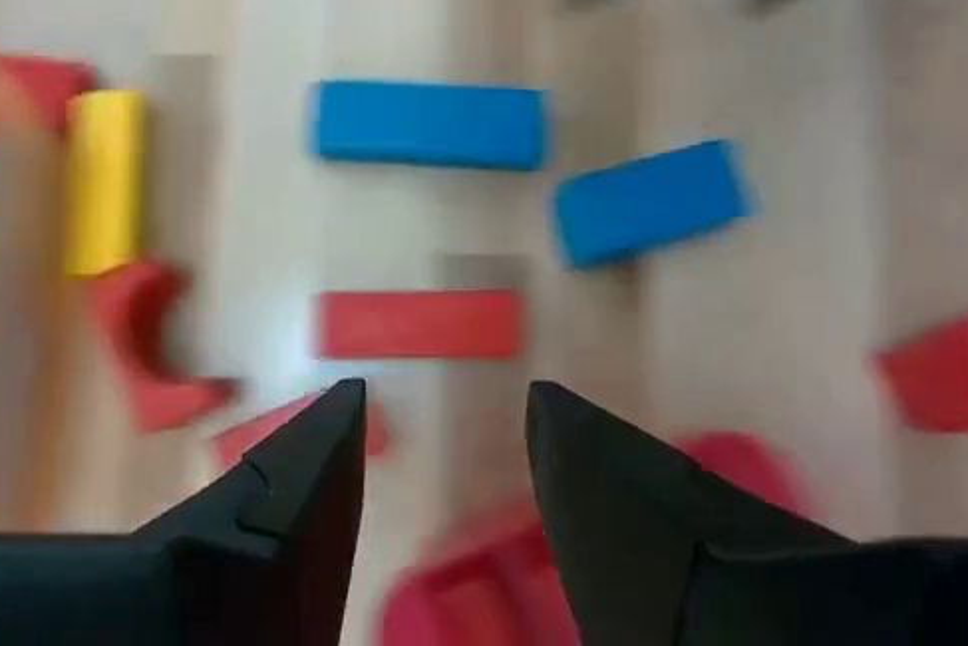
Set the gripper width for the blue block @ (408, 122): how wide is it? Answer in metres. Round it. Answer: about 0.03 metres
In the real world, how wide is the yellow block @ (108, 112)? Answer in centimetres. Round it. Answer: about 3 centimetres
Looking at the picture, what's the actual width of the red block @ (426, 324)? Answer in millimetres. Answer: about 23 millimetres
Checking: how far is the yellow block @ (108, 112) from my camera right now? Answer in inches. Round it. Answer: about 10 inches
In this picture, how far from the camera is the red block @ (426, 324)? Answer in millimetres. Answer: about 238 millimetres
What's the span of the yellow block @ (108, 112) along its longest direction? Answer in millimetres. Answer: about 74 millimetres
